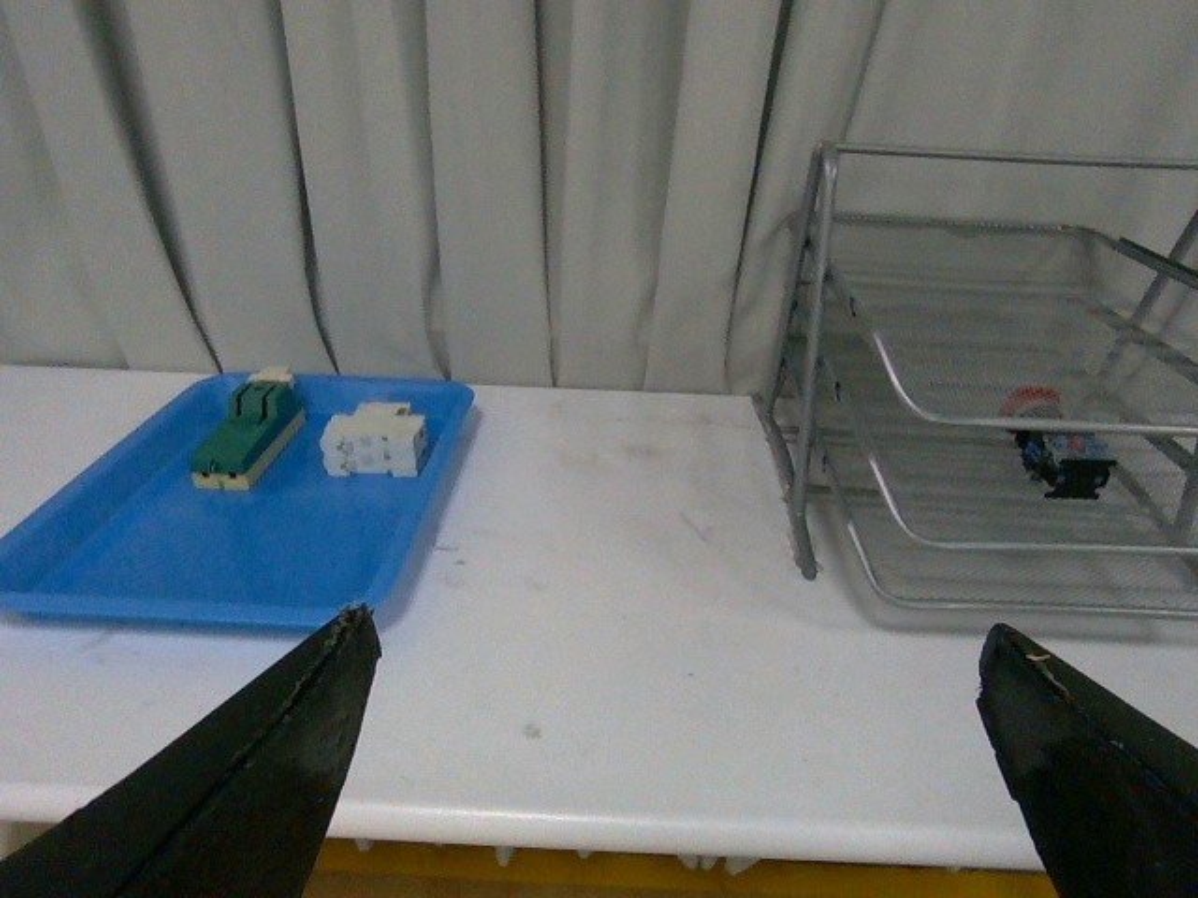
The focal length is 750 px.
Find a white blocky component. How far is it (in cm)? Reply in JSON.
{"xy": [380, 438], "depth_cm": 58.0}
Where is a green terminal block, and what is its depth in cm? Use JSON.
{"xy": [264, 420], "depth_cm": 61.2}
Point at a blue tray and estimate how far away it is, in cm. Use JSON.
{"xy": [135, 543], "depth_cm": 53.3}
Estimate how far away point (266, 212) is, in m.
0.660
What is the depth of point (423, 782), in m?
0.377
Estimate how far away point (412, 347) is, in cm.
73.2
